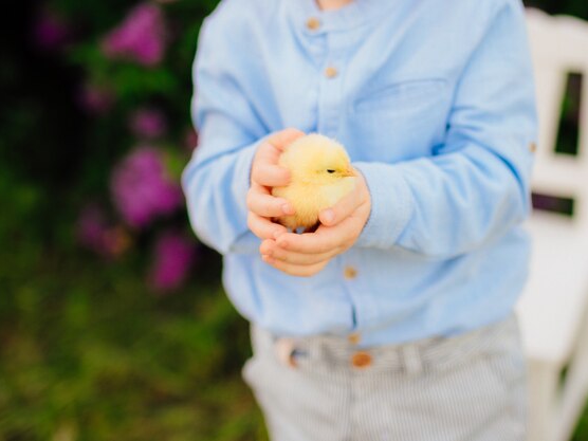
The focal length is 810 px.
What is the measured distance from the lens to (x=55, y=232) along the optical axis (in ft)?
9.71

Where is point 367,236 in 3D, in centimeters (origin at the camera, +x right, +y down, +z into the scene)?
(9, 2, 100)

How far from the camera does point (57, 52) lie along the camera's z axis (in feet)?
10.0

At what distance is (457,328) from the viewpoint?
117cm

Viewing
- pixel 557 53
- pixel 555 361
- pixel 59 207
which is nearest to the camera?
pixel 555 361

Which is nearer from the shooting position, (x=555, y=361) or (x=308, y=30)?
(x=308, y=30)

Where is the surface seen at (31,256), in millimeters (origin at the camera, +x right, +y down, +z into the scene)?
(-930, 127, 2884)

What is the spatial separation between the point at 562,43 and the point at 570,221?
0.43 meters

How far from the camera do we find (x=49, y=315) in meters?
2.68

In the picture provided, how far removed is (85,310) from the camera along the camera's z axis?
2.67m

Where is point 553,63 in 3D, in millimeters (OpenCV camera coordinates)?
(592, -357, 1856)

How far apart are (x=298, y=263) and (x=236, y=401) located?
1.49 meters

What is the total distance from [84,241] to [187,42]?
1.02 m

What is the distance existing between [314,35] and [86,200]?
192 cm

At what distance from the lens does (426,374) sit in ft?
3.96

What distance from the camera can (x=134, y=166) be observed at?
2.33 m

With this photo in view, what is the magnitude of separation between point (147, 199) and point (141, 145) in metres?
0.17

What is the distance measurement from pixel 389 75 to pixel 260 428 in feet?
4.55

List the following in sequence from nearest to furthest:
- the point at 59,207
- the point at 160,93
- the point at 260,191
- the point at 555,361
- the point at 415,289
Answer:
the point at 260,191 < the point at 415,289 < the point at 555,361 < the point at 160,93 < the point at 59,207

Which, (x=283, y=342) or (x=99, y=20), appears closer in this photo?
(x=283, y=342)

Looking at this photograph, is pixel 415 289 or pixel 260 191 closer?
pixel 260 191

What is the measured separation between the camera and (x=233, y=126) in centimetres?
120

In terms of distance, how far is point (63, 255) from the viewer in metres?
2.91
